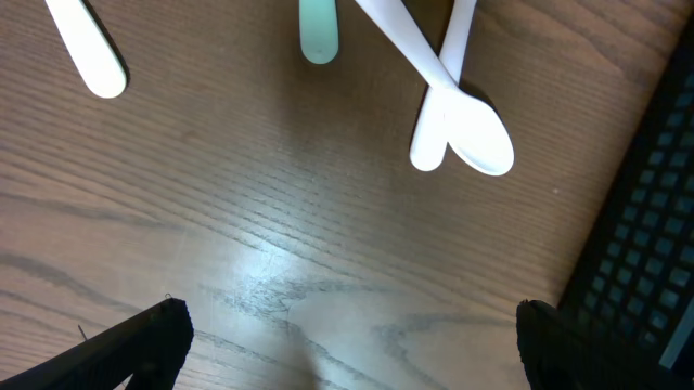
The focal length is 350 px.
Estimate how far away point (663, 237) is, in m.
0.195
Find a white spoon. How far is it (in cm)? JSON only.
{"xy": [475, 133], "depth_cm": 21.6}
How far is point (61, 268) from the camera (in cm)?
22.5
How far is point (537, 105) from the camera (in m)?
0.226
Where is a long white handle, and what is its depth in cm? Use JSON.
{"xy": [90, 50], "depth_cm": 20.0}
